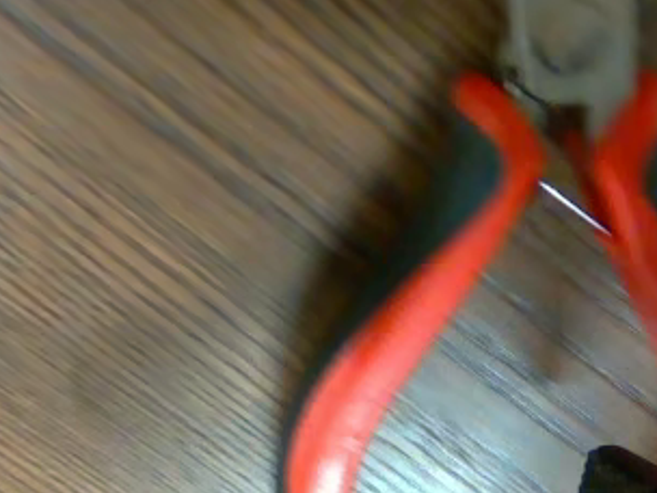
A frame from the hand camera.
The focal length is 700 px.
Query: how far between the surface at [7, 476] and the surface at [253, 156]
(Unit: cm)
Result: 7.3 cm
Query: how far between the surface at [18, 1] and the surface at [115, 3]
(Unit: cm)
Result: 1.3 cm
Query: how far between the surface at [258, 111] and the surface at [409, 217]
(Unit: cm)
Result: 2.6 cm
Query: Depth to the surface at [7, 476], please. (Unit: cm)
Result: 11.8 cm
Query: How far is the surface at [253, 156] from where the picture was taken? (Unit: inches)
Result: 3.8 in
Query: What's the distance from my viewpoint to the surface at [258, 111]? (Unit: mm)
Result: 94 mm
